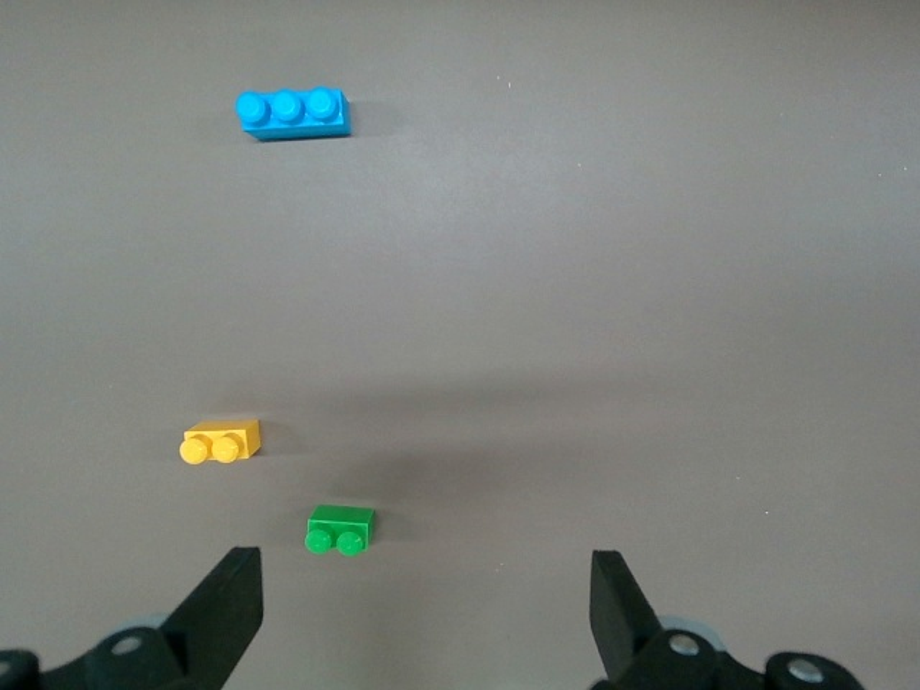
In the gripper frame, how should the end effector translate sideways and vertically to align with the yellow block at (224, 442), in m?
0.226m left and 0.061m down
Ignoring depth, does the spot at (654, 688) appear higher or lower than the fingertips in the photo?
lower
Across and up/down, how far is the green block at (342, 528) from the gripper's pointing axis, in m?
0.115m left and 0.155m down
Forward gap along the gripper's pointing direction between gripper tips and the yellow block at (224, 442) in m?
0.379m
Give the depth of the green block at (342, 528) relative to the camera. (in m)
0.571m
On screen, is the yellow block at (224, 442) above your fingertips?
yes
